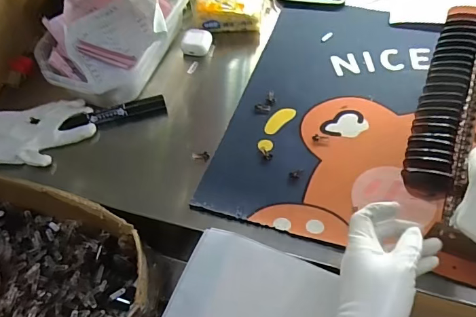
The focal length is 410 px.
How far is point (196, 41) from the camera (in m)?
0.64
